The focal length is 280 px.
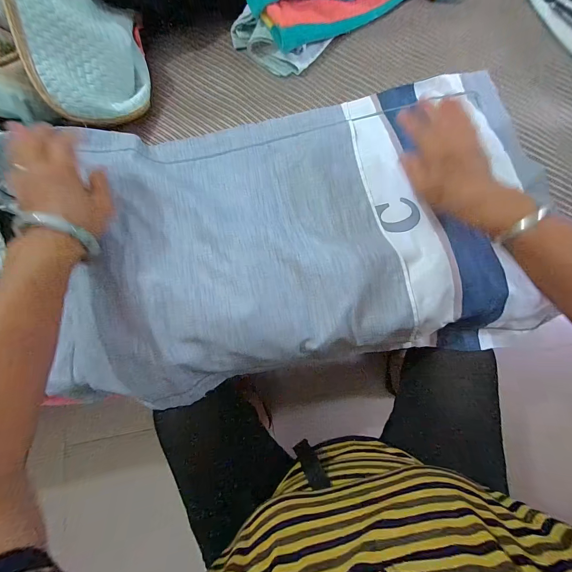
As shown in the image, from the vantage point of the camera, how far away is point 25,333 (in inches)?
9.43

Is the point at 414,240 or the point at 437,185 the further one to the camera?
the point at 414,240

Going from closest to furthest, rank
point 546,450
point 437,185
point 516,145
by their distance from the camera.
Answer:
point 437,185, point 516,145, point 546,450

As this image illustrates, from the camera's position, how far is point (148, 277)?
1.107ft

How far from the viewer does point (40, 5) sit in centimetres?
33.4

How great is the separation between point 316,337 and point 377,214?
19.7 cm

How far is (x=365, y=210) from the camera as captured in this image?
40.6 cm

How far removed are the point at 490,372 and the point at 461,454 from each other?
0.137 metres

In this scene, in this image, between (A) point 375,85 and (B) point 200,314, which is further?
(A) point 375,85

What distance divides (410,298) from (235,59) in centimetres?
47.6

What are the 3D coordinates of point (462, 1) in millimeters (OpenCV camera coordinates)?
(305, -492, 465)

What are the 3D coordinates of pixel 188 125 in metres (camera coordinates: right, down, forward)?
(-0.155, -0.257, 0.442)

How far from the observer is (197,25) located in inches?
18.99

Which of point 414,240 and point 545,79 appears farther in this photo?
point 545,79

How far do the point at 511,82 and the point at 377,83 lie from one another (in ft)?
0.735

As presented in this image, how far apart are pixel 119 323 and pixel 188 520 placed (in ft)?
1.032

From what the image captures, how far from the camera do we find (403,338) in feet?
1.398

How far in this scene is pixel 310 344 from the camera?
1.216ft

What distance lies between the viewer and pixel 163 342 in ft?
1.132

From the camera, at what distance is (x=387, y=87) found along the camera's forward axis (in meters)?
0.447

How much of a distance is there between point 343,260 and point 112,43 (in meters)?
0.440

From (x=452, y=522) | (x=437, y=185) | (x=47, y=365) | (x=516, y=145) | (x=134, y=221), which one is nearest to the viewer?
(x=452, y=522)

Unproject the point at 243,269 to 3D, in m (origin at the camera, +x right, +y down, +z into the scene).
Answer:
(-0.052, -0.022, 0.353)
